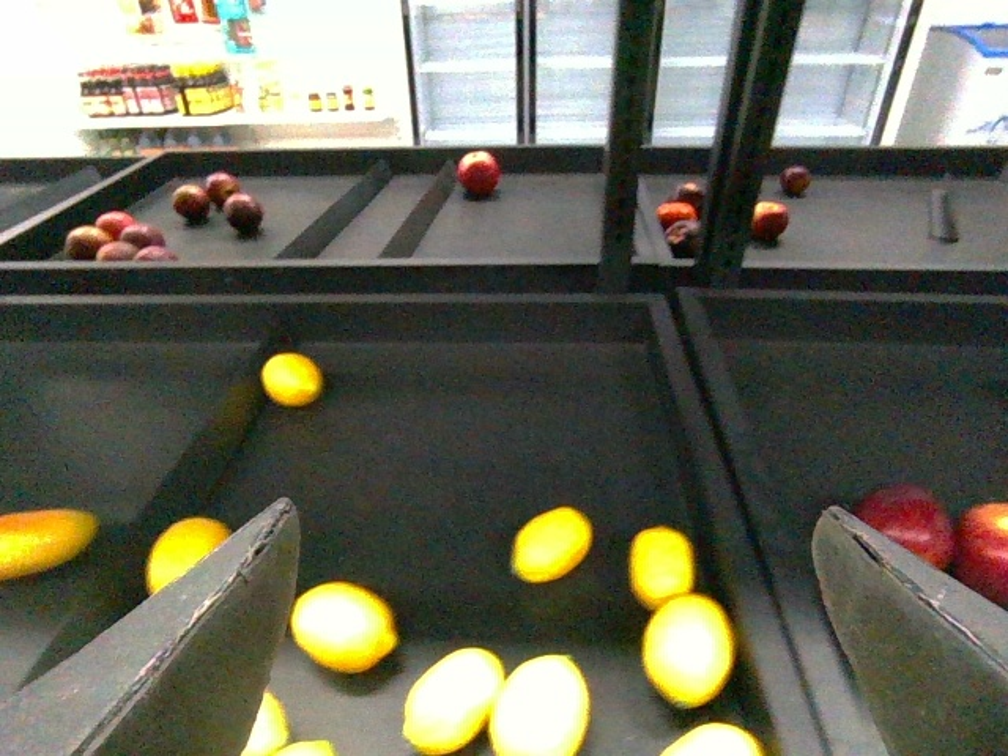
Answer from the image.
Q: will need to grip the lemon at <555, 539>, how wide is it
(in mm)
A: 59 millimeters.
